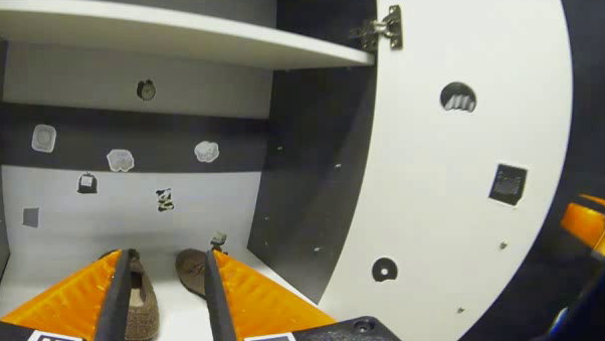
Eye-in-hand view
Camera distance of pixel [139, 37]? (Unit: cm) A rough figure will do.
about 30 cm
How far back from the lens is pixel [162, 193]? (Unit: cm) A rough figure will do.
about 53 cm
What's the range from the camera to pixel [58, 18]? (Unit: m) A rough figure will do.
about 0.19 m
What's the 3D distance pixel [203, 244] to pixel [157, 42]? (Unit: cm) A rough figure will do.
about 46 cm
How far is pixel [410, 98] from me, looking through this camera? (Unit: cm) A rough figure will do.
about 37 cm
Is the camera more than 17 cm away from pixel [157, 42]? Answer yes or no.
yes
